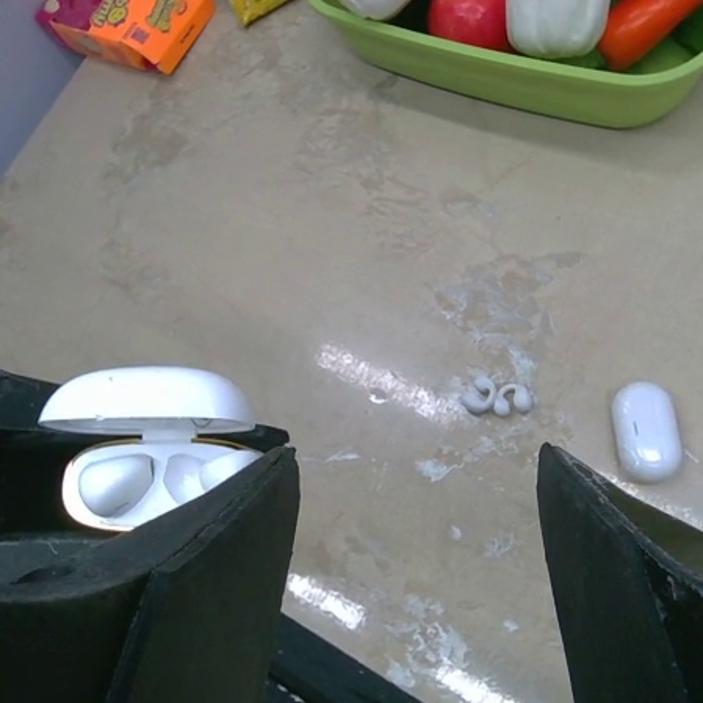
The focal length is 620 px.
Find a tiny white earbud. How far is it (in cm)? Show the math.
Location: (113, 484)
Edges: (80, 491), (152, 481)
Apparent size = sqrt((152 - 80)^2 + (491 - 481)^2) = 73 px
Real size: about 1.7 cm
Distance from the camera = focal length * real size / apparent size = 620 * 1.7 / 73 = 14.4 cm
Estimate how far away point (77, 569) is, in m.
0.074
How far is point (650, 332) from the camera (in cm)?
44.2
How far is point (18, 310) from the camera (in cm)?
57.3
